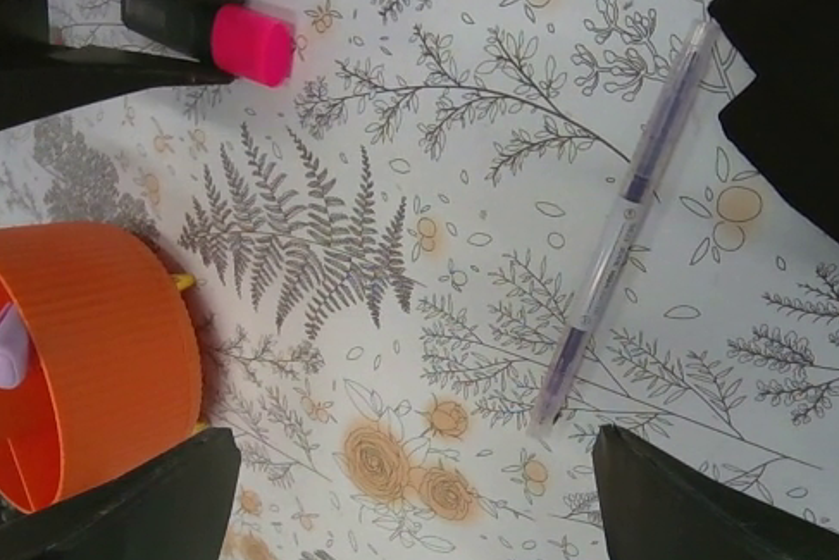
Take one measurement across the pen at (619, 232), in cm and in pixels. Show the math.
Real size ≈ 15.1 cm
Opposite edges: (536, 431), (708, 21)
Apparent size = √((708 − 536)² + (431 − 21)²) = 445 px
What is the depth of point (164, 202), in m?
0.37
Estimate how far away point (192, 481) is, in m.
0.12
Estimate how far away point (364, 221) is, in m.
0.29
